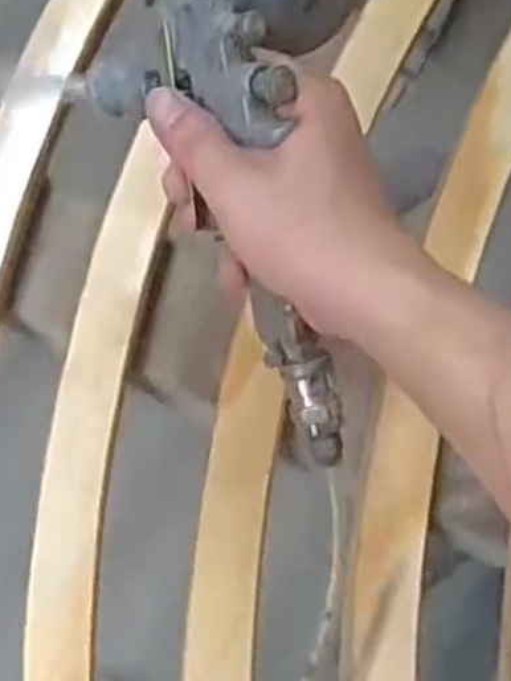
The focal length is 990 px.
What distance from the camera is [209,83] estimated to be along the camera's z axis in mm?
416

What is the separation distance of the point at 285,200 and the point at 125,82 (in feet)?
0.42

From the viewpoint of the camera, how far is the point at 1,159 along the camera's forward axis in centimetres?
61.6

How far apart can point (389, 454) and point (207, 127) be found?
238 millimetres

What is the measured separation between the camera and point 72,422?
1.843 ft

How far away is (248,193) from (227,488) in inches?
8.68

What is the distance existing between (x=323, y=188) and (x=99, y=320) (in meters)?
0.24

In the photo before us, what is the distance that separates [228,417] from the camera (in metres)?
0.56

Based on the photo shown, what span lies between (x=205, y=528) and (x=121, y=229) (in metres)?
0.19

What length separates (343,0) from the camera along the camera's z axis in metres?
0.44

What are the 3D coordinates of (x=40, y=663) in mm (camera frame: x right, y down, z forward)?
(-117, 176, 518)

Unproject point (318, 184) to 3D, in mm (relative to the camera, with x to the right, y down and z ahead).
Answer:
(23, -57, 377)

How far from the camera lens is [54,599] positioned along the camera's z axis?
533 mm

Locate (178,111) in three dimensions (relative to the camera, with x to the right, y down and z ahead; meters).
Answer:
(-0.032, -0.093, 0.413)

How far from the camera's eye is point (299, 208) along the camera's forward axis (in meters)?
0.38

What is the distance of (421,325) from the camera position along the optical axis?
0.37 m

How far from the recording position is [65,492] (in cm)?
55.1
